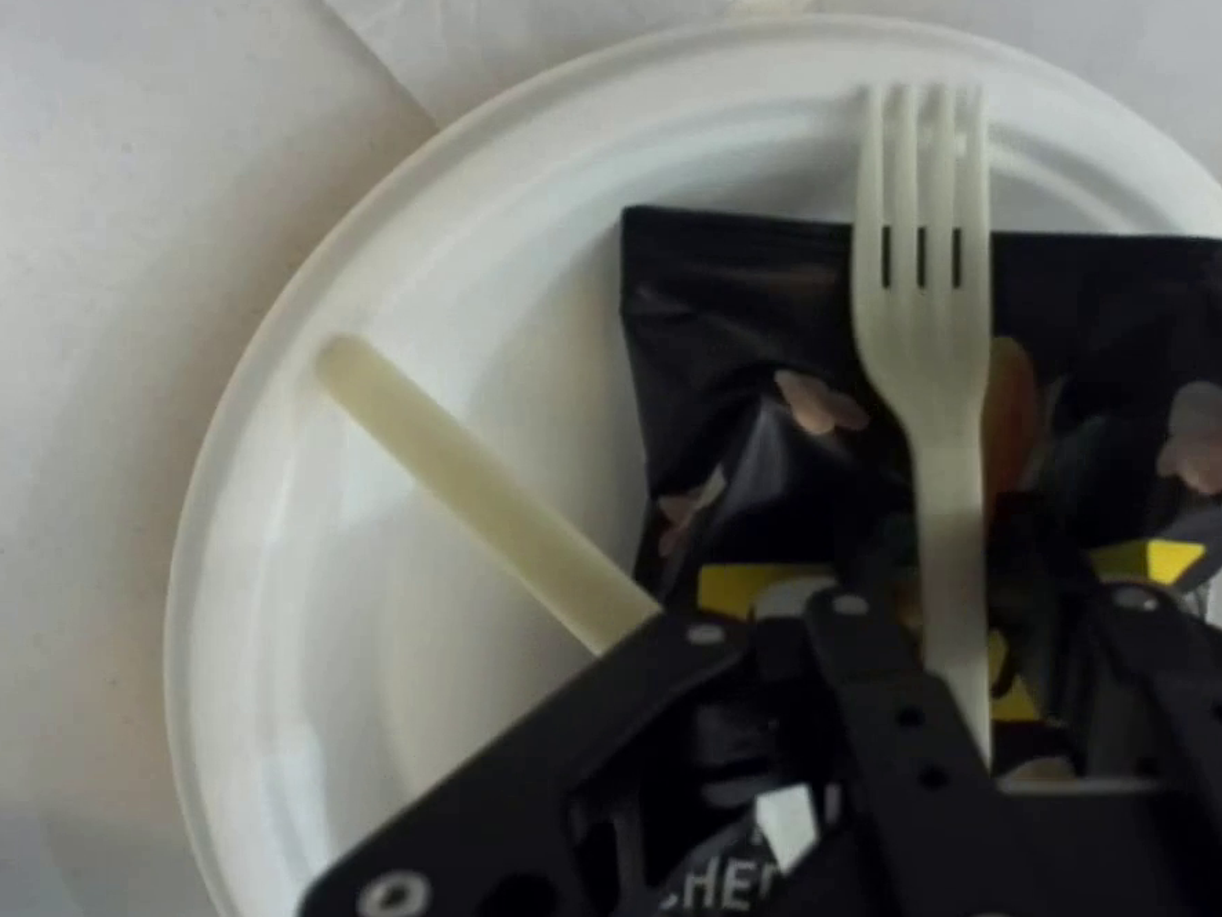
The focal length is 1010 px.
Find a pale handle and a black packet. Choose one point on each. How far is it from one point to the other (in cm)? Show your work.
Pale handle: at (457, 465), depth: about 14.9 cm
Black packet: at (759, 313), depth: about 15.9 cm
Gap across the image: about 5.0 cm
Depth gap = 15.9 - 14.9 = 1.0 cm
Total distance = sqrt(gap across the image^2 + depth gap^2) = sqrt(5.0^2 + 1.0^2) = 5.1 cm
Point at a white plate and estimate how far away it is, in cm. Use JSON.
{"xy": [317, 603], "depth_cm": 17.0}
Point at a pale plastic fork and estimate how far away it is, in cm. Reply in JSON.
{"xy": [923, 339], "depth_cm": 15.6}
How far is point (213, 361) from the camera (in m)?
0.17
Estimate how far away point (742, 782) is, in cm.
12.1
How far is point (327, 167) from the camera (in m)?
0.17
